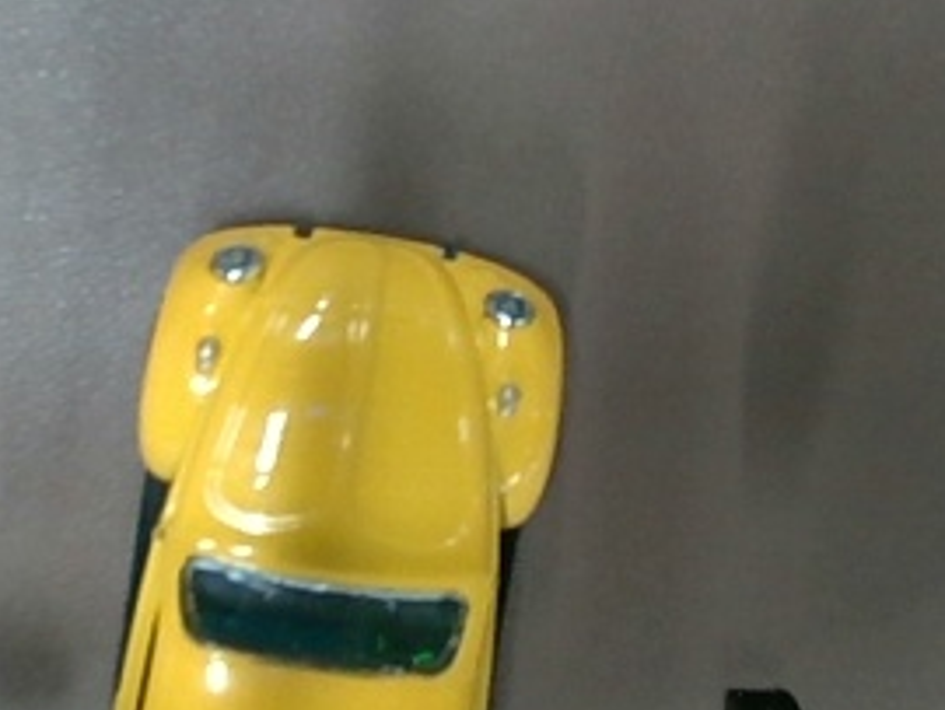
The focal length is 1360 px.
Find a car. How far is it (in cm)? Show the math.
Position in the image: (320, 627)
Edge pixels: (129, 617), (490, 665)
Size in the image = √((490 − 129)² + (665 − 617)²) = 364 px
Real size ≈ 3.9 cm
Distance = focal length × real size / size in the image = 1360 × 3.9 / 364 = 14.6 cm
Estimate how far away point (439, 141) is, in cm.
16.6
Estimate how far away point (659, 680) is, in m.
0.173
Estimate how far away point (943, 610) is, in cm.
17.3
